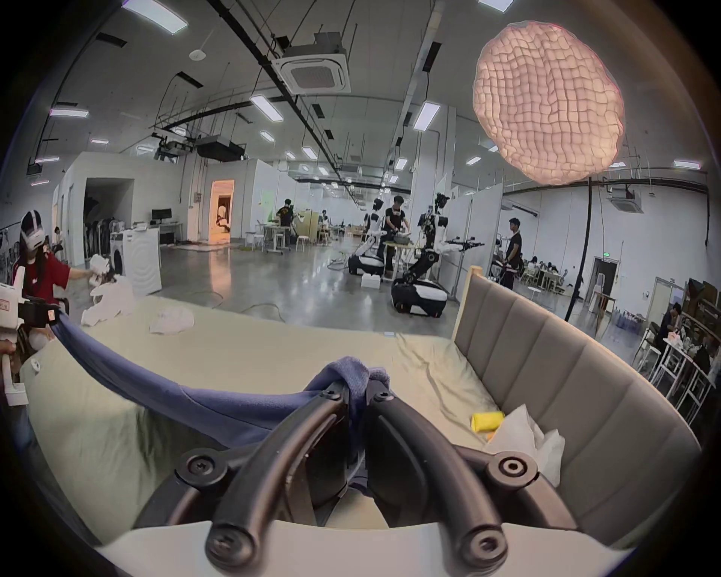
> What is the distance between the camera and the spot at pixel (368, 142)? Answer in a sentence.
The depth is 6.03 m.
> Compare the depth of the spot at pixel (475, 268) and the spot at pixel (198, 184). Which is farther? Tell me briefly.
The spot at pixel (198, 184), I'd say.
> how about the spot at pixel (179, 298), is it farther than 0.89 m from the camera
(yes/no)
Yes
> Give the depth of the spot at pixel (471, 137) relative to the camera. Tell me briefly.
4.85 m, roughly.
